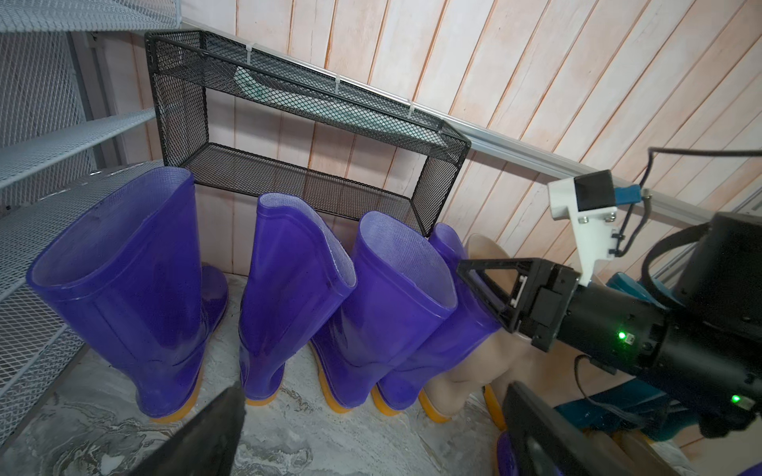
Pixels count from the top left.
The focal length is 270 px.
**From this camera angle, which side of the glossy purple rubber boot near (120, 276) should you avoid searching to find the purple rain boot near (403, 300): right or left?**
left

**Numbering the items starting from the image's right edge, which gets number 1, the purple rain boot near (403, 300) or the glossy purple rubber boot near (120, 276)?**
the purple rain boot

